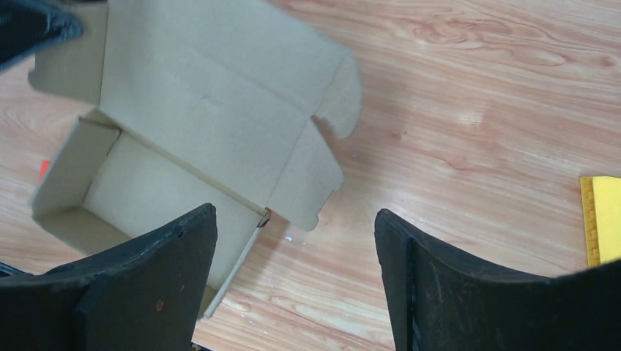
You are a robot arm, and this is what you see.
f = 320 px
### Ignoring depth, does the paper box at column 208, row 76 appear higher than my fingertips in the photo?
Yes

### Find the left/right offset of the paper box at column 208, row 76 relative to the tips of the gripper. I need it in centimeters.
Left: 6.6 centimeters

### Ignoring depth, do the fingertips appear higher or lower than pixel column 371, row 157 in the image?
Lower

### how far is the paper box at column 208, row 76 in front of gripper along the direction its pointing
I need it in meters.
0.116 meters

